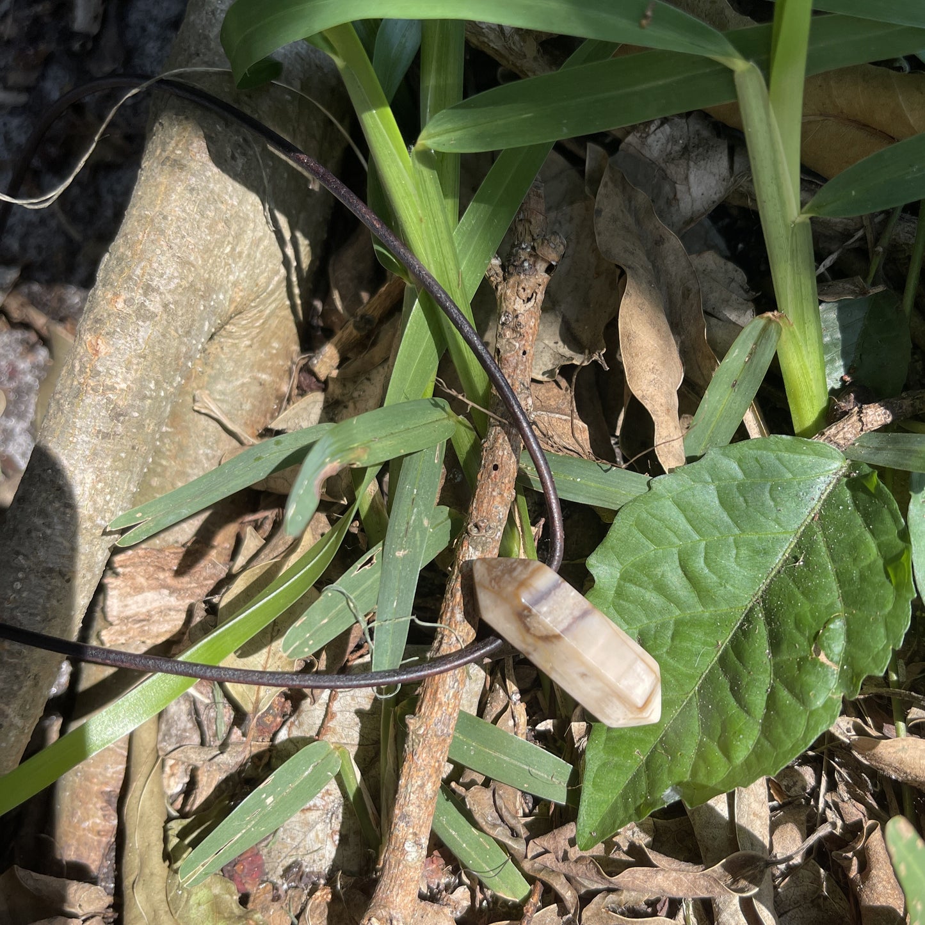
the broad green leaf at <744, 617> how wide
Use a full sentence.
Side to side, the width of the broad green leaf at <744, 617> is about 0.044 m.
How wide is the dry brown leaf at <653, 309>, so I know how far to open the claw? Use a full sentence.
To grasp the dry brown leaf at <653, 309>, the gripper must open about 0.014 m.
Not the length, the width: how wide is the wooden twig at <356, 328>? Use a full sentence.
For the wooden twig at <356, 328>, the width is 0.005 m.
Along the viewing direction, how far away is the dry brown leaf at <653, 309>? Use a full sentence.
Looking through the camera, the dry brown leaf at <653, 309> is about 0.164 m away.
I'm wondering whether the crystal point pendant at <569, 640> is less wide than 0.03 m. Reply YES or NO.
YES.
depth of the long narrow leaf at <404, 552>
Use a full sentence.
From the viewpoint of this photo, the long narrow leaf at <404, 552> is 0.151 m away.
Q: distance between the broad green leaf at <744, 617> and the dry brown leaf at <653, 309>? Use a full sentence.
The segment joining the broad green leaf at <744, 617> and the dry brown leaf at <653, 309> has a length of 0.055 m.
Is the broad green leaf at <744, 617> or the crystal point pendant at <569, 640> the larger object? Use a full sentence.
Physically, out of the broad green leaf at <744, 617> and the crystal point pendant at <569, 640>, the larger is the broad green leaf.
